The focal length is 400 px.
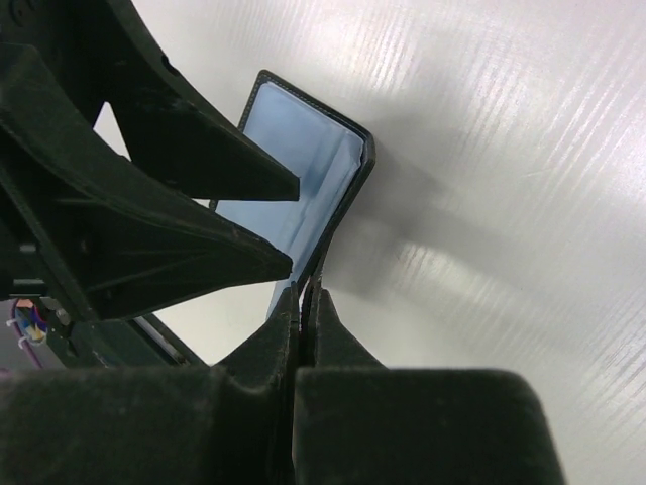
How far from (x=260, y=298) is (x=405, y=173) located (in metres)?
0.135

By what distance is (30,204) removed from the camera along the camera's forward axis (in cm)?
10.3

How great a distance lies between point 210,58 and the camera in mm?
270

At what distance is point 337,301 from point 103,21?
179mm

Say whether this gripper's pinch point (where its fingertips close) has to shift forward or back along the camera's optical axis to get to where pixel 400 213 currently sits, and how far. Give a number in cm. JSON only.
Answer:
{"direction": "forward", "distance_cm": 6.7}

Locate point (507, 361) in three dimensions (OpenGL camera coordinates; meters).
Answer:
(0.092, -0.059, -0.199)

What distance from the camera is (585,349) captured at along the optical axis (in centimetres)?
18.0

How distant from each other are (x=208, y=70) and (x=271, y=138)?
78mm

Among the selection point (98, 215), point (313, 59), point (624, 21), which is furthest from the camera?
point (313, 59)

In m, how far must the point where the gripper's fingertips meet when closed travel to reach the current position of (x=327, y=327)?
0.047

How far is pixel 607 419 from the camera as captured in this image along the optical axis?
0.589 ft

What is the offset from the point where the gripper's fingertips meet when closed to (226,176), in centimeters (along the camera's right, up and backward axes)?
(-4.2, 5.2, -4.1)

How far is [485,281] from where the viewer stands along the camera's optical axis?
19.9 centimetres

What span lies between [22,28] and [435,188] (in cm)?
17.2

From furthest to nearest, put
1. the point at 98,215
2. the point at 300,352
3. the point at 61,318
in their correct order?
1. the point at 61,318
2. the point at 98,215
3. the point at 300,352

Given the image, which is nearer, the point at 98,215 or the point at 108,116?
the point at 98,215

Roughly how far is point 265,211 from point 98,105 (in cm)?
11.8

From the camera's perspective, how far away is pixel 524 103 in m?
0.177

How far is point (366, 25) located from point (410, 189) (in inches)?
3.55

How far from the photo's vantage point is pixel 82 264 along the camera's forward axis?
13.2 cm

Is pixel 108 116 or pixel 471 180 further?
pixel 108 116

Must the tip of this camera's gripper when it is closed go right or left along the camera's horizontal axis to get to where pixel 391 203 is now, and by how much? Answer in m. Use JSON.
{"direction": "right", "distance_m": 0.042}

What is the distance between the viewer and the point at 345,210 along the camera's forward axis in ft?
0.737

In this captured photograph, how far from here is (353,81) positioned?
0.218 meters

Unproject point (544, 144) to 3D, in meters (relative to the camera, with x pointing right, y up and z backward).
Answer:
(0.098, 0.045, -0.176)

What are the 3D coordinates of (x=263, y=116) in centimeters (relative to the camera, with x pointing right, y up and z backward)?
(-3.8, 7.9, -24.5)
